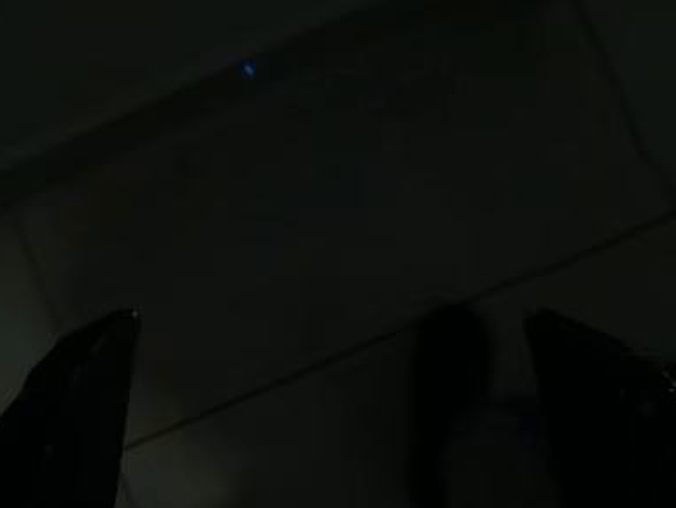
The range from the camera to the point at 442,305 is 63 cm.
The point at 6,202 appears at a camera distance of 64 cm.
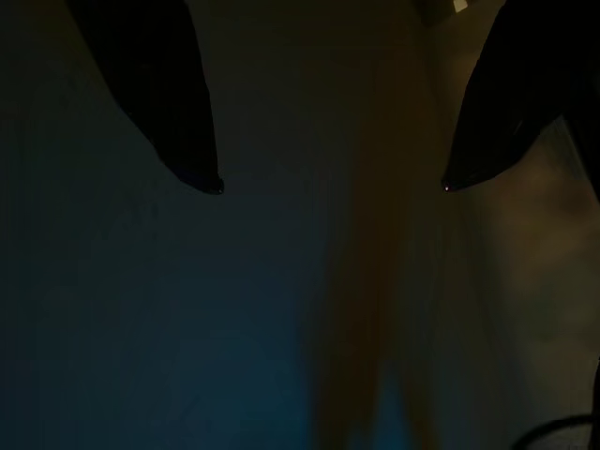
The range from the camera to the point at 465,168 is 9 cm.
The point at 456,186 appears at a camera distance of 10 cm.
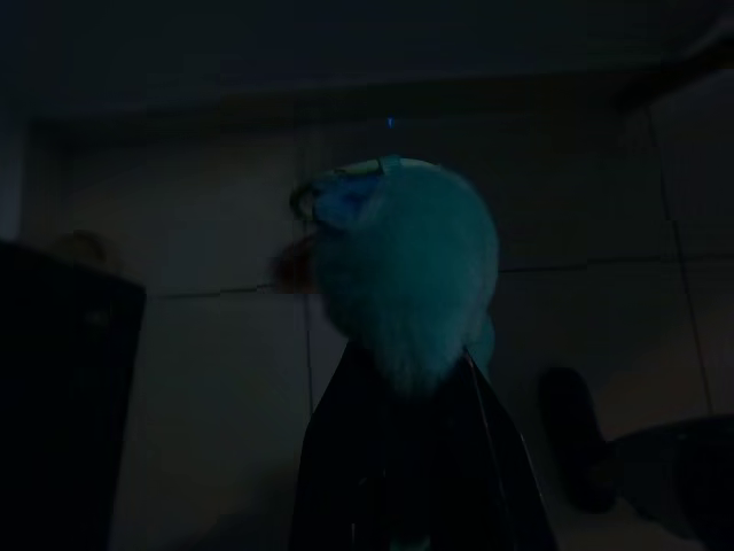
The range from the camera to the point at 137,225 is 75 cm.
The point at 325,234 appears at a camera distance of 8 cm.
